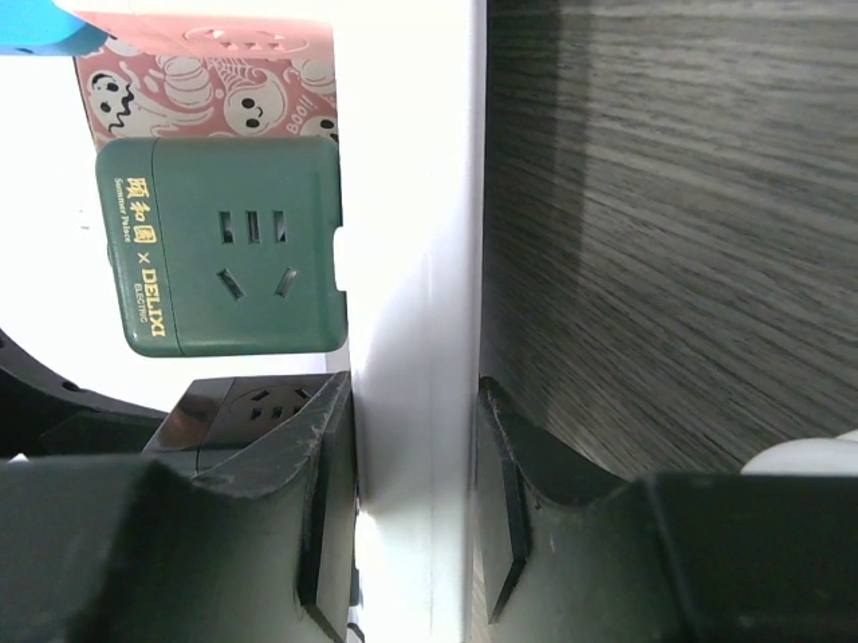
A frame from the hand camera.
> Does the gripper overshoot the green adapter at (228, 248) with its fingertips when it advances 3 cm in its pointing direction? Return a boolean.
true
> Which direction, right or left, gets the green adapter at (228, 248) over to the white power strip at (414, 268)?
right
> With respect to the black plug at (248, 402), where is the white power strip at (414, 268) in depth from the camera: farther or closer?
closer
